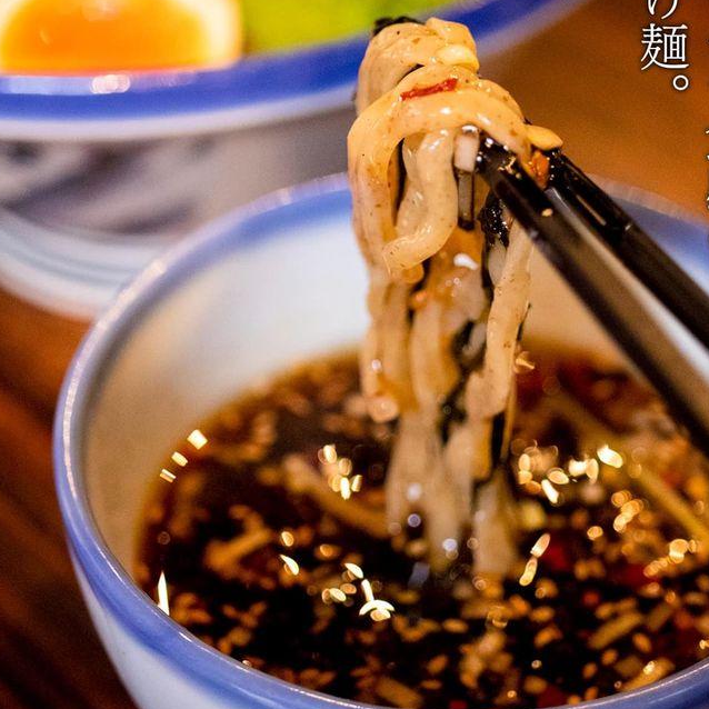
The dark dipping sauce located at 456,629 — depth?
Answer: Depth: 22.3 cm.
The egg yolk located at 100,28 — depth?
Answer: Depth: 34.5 cm.
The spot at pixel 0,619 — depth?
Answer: Depth: 25.3 cm.
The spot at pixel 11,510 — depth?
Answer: Depth: 27.1 cm.
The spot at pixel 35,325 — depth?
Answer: Depth: 31.2 cm.
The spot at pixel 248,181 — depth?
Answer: Depth: 30.2 cm.
